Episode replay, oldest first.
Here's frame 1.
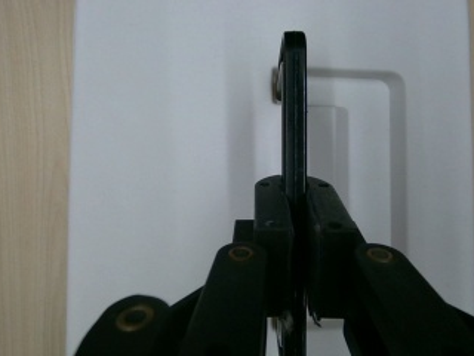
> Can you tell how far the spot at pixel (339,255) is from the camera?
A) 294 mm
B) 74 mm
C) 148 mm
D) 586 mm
B) 74 mm
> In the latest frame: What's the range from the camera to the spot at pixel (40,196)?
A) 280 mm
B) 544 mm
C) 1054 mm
A) 280 mm
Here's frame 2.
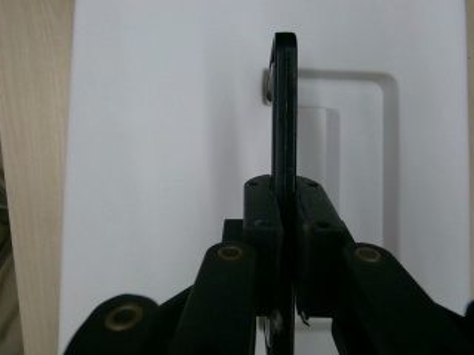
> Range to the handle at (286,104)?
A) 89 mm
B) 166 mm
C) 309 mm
A) 89 mm
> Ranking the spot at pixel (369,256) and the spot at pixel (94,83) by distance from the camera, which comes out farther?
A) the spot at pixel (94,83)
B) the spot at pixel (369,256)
A) the spot at pixel (94,83)
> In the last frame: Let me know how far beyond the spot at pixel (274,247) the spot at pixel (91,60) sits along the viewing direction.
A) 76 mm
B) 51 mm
A) 76 mm
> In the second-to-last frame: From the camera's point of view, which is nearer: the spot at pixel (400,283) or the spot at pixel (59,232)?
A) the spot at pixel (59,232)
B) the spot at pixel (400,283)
B) the spot at pixel (400,283)
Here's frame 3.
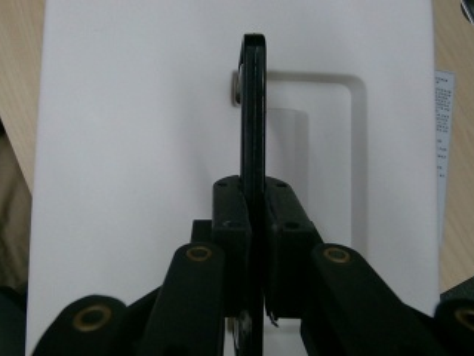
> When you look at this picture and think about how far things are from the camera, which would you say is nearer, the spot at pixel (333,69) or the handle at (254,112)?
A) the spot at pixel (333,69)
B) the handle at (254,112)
B) the handle at (254,112)
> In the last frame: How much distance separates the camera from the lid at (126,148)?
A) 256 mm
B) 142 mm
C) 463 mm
B) 142 mm
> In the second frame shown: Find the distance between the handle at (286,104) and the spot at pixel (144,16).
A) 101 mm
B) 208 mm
A) 101 mm
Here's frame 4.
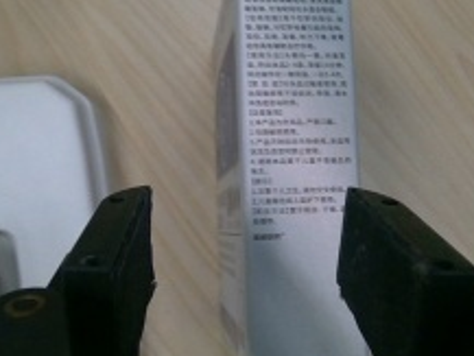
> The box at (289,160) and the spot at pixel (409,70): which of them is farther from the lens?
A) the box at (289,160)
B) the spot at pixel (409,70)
B) the spot at pixel (409,70)
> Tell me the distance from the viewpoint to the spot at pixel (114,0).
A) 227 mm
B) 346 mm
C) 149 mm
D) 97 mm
A) 227 mm
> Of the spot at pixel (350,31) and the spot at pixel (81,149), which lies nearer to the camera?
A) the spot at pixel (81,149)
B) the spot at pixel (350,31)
B) the spot at pixel (350,31)
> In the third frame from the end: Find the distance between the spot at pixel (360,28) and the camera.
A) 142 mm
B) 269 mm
A) 142 mm
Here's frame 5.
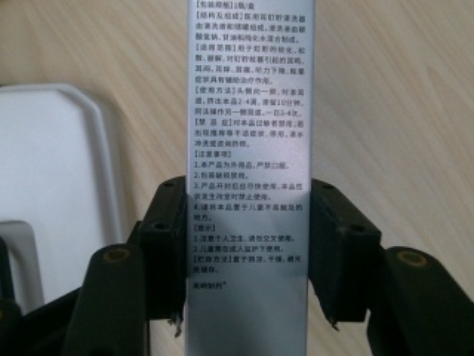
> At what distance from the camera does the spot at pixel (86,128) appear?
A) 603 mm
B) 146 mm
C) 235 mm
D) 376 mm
B) 146 mm
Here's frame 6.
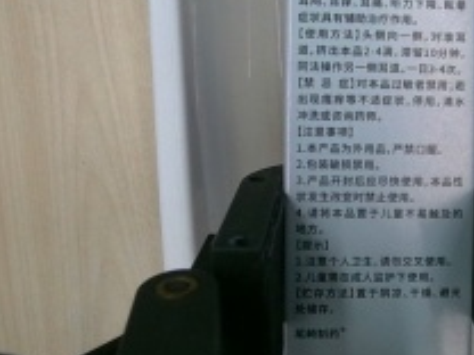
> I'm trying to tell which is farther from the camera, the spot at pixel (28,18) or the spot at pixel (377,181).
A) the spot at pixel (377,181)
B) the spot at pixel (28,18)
B) the spot at pixel (28,18)
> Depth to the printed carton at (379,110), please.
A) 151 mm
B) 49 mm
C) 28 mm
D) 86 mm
D) 86 mm
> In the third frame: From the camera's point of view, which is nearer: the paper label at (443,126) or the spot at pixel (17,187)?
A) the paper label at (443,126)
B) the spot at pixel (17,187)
A) the paper label at (443,126)
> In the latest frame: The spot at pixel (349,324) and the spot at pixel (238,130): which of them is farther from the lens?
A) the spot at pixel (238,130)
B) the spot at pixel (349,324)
A) the spot at pixel (238,130)
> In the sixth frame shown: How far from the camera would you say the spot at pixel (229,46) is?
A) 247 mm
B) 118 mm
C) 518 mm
A) 247 mm
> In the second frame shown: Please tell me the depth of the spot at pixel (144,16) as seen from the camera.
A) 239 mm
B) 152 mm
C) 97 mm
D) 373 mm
B) 152 mm
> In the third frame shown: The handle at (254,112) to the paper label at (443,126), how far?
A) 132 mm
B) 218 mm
B) 218 mm
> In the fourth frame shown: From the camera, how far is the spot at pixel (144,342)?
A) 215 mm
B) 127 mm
A) 215 mm
